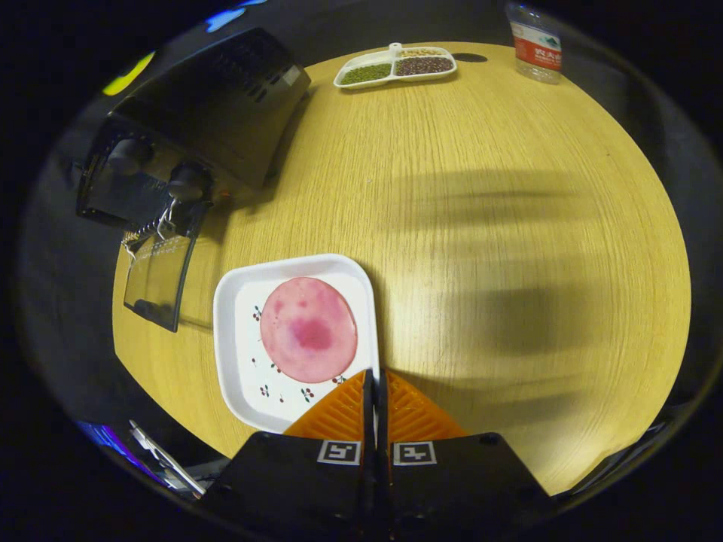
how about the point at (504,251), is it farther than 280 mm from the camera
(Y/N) N
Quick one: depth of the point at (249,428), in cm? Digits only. 17.1
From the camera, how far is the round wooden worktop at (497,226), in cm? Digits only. 12.8
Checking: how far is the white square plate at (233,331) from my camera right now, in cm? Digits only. 18.8
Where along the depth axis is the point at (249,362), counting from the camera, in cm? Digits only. 17.7
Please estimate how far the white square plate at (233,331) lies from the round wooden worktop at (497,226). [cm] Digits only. 22.5
